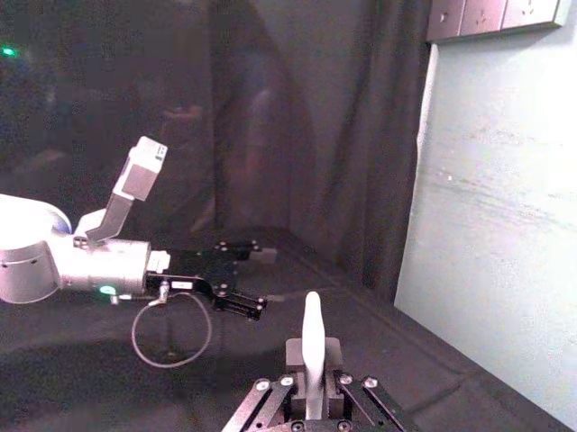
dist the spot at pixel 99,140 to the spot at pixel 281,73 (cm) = 42.0
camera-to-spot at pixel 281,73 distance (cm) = 80.7
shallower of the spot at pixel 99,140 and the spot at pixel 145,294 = spot at pixel 145,294
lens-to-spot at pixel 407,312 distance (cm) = 97.2
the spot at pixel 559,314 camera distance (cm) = 64.8
